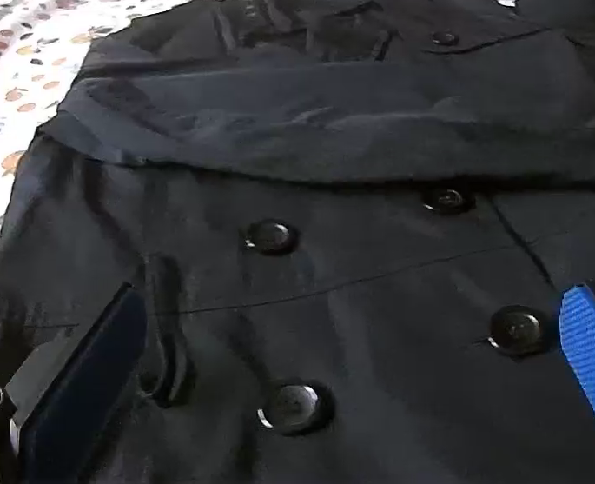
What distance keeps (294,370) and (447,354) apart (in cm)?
6.2

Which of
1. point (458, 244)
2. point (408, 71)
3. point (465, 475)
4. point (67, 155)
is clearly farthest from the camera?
point (408, 71)

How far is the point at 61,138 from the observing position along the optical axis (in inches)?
13.92

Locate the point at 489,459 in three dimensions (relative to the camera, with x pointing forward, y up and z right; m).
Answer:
(0.165, -0.077, 0.062)

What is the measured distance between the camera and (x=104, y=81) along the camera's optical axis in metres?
0.405

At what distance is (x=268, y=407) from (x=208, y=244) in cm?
10.3

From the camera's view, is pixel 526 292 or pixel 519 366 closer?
pixel 519 366

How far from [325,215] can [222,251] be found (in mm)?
58

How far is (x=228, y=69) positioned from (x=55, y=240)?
222mm

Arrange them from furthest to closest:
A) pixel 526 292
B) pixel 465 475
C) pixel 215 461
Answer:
pixel 526 292, pixel 215 461, pixel 465 475

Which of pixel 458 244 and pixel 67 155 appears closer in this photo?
pixel 458 244

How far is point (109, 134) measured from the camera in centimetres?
34.4

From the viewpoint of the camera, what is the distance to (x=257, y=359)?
0.728 feet

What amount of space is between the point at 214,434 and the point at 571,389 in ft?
0.440

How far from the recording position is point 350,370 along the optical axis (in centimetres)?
21.0

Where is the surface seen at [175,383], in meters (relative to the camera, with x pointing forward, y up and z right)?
(0.213, -0.060, -0.051)

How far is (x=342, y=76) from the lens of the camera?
412 millimetres

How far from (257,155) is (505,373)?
199 millimetres

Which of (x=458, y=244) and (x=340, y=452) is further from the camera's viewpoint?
(x=458, y=244)

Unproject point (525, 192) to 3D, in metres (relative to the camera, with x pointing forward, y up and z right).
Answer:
(0.269, 0.024, 0.122)

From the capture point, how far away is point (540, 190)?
0.878ft

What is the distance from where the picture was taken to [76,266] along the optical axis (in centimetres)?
26.5

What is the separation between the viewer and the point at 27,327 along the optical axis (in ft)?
0.771
